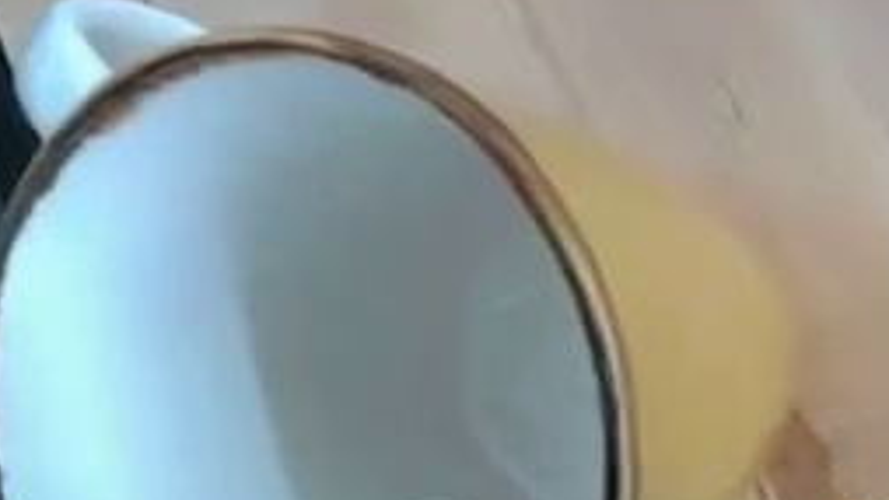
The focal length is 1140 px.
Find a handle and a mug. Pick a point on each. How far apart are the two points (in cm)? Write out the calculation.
Handle: pixel (103, 33), depth ~ 16.5 cm
Mug: pixel (236, 326), depth ~ 17.8 cm
Difference in the image plane ~ 4.5 cm
Depth difference = 17.8 - 16.5 = 1.3 cm
Distance = sqrt(difference in the image plane**2 + depth difference**2) = sqrt(4.5**2 + 1.3**2) = 4.7 cm
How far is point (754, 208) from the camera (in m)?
0.23
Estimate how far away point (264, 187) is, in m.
0.16
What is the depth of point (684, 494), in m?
0.14
